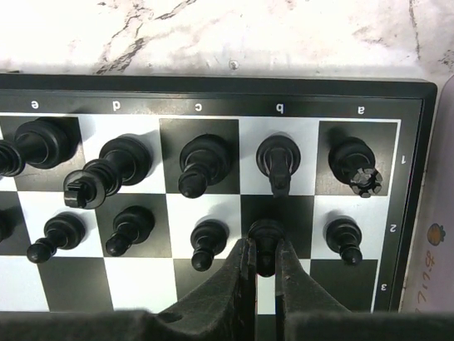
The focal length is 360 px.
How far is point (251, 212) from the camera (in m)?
0.157
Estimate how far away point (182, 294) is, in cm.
17.3
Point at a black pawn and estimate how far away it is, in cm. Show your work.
Location: (64, 228)
Edges: (27, 249), (83, 223)
Span in the image = √((83 − 27)² + (249 − 223)²) = 62 px
True span ≈ 2.4 cm
Depth = focal length × true span ÷ span in the image = 360 × 2.4 ÷ 62 = 13.9 cm
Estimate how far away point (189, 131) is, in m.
0.143
